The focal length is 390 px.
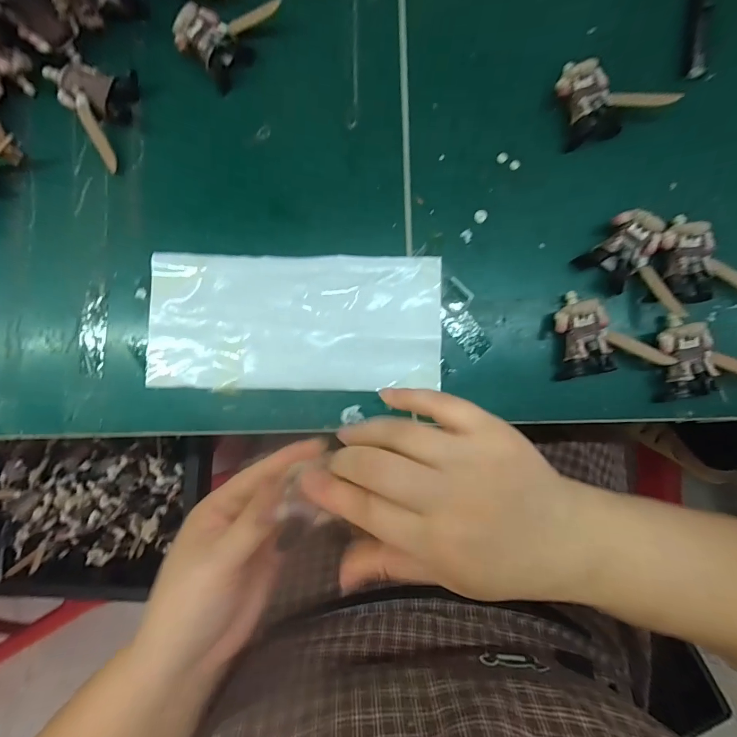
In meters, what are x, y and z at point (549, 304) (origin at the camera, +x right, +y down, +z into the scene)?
(0.133, -0.047, 0.286)

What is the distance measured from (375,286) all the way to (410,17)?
0.701 feet

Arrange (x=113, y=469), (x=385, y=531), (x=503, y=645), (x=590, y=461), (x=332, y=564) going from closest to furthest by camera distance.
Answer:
(x=385, y=531)
(x=332, y=564)
(x=503, y=645)
(x=590, y=461)
(x=113, y=469)

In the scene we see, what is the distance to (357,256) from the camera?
289 millimetres

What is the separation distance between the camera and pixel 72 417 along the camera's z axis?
11.23 inches

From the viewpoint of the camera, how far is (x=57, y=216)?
0.295m

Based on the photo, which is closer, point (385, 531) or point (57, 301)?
point (385, 531)

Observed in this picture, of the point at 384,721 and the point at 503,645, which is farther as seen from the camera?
the point at 503,645

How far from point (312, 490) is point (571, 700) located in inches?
6.83

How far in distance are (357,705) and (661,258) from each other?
34.2 cm

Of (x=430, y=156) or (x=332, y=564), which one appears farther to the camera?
(x=430, y=156)

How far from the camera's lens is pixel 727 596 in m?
0.203

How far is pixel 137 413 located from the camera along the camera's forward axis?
0.287m

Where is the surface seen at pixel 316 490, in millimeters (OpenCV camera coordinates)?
(-27, 64, 203)

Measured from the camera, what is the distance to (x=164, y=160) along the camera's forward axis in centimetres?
29.7

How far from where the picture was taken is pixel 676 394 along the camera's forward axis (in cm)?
26.6

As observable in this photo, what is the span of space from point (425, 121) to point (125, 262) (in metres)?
0.251

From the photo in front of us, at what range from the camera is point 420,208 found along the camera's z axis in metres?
0.292

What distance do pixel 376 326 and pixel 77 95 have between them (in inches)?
10.67

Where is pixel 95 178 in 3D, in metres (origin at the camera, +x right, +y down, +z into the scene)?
(-0.209, -0.145, 0.297)

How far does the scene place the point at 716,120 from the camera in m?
0.293

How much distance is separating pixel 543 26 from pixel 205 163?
0.927 feet

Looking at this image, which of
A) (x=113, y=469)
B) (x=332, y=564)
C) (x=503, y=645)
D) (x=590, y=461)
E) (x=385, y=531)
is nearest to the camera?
(x=385, y=531)
